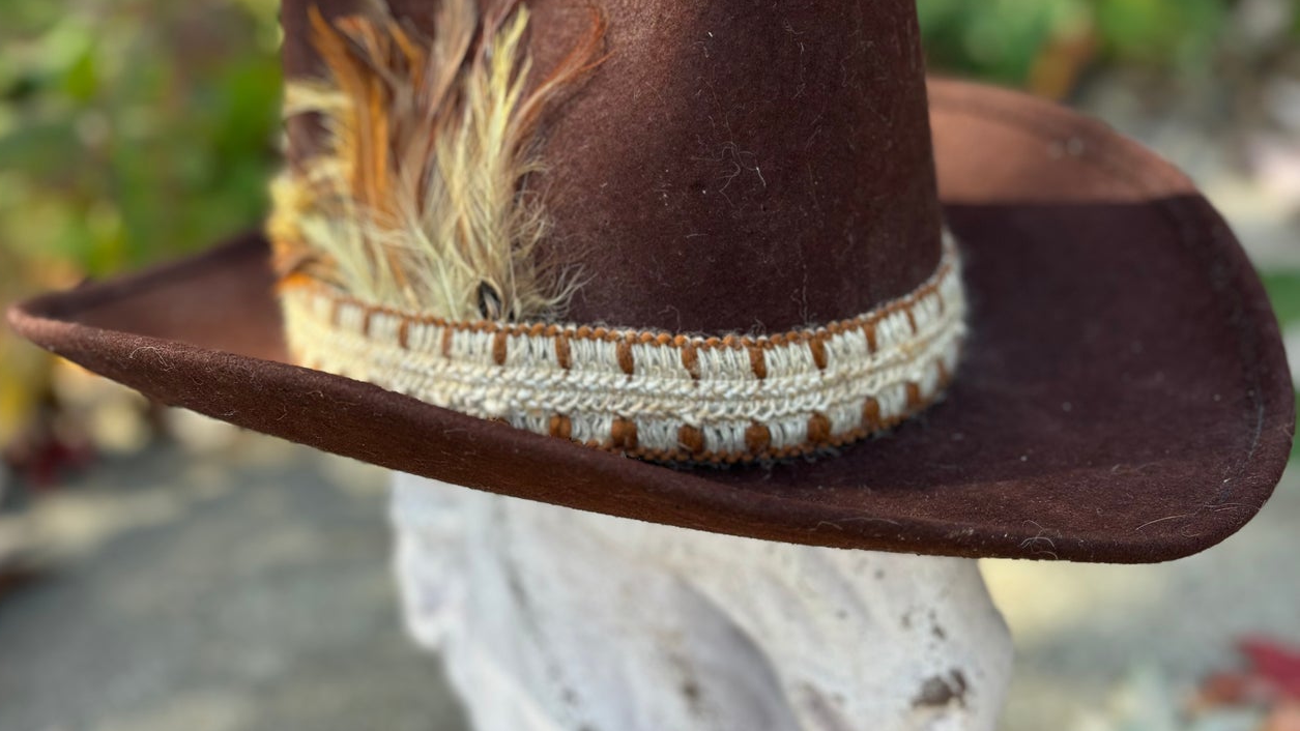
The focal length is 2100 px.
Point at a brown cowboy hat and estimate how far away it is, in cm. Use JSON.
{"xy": [731, 236], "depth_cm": 57.2}
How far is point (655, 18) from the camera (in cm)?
56.1
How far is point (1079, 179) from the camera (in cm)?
70.9
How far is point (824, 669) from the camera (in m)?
0.642
